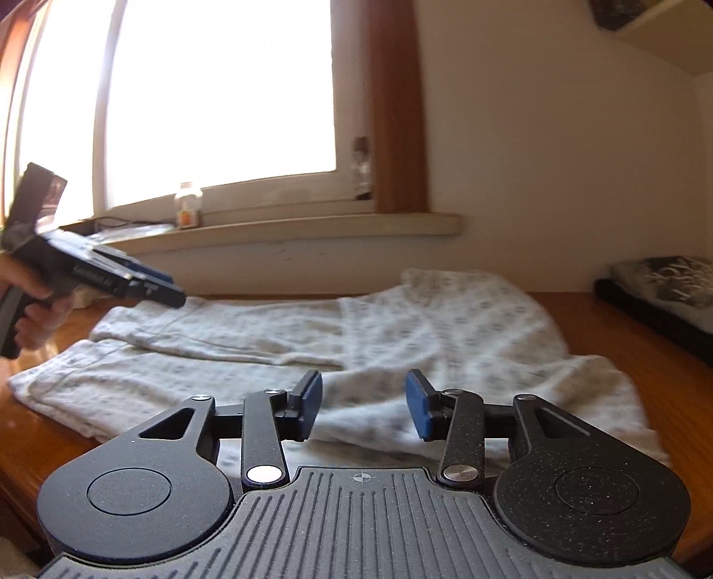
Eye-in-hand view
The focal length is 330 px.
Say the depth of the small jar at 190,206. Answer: It's about 50.3cm away.
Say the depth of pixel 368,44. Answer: It's about 37.4cm away.
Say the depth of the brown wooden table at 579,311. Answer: It's about 36.3cm away.
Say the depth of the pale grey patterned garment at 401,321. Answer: It's about 28.7cm away.
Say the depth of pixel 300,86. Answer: It's about 50.8cm away.
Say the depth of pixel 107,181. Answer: It's about 57.5cm away.
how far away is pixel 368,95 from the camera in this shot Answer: That's 40.1cm.
